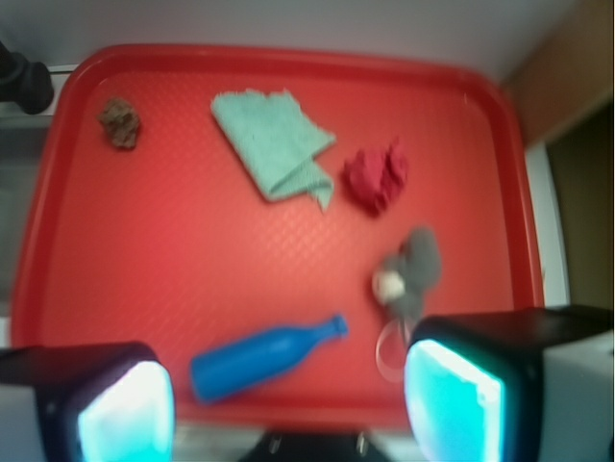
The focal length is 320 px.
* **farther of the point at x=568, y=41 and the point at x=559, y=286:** point at x=559, y=286
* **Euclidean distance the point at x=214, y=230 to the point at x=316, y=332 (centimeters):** 11.1
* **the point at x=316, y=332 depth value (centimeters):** 22.3
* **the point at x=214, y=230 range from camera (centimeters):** 25.2
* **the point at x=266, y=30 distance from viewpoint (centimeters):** 26.5
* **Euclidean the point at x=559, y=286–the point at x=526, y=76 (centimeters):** 19.2
